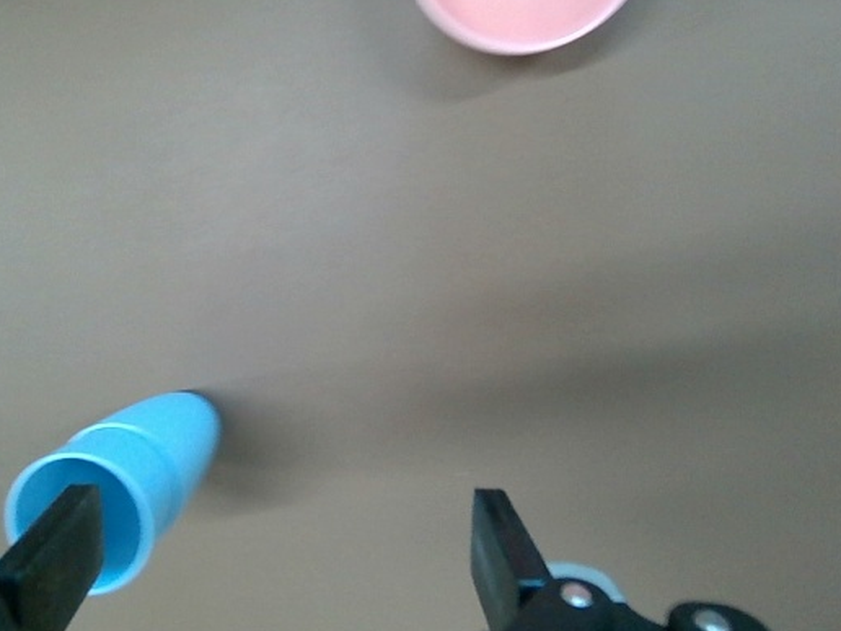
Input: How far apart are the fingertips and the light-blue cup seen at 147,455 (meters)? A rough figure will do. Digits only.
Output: 0.22
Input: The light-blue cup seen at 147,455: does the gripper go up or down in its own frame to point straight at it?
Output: down
